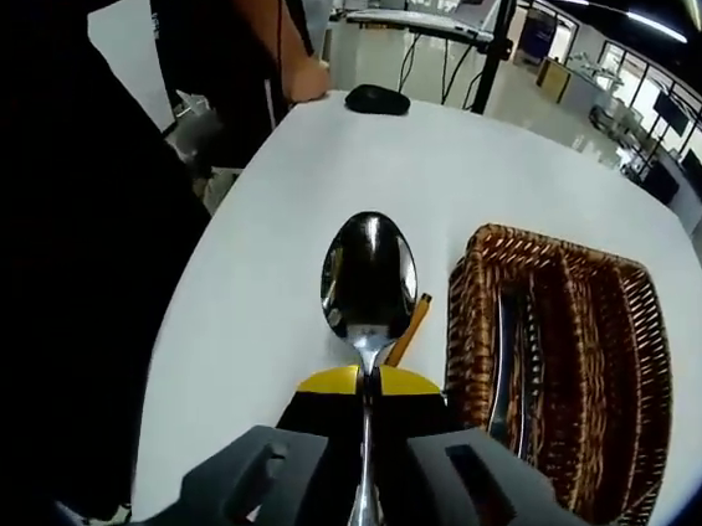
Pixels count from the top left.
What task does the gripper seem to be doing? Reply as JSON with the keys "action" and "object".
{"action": "holding, perhaps to place it in the basket", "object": "spoon"}

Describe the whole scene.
A gripper with black and yellow fingertips holds a shiny metal spoon above a white table. To the right is a brown woven basket with divided compartments and some utensils in one of them. A person's arm is at the upper left, and a bright room with windows and equipment is in the background.

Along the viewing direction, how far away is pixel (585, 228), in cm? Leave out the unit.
23.8

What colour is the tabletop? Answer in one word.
White

